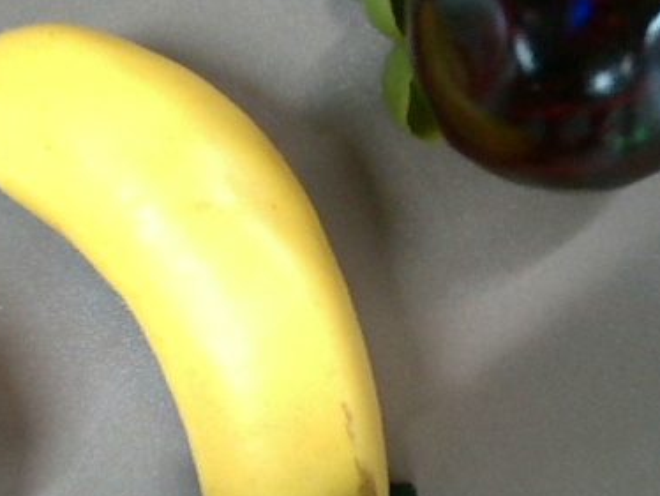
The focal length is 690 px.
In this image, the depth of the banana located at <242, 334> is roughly 11.6 cm.
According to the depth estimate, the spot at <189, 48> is 15.1 cm from the camera.
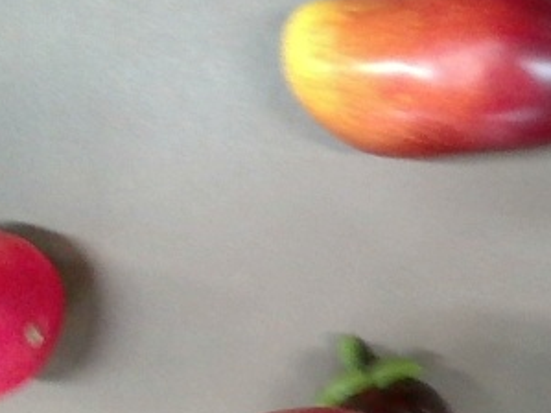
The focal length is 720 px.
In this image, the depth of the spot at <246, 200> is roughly 32.2 cm.
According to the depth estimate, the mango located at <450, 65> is 24.3 cm from the camera.
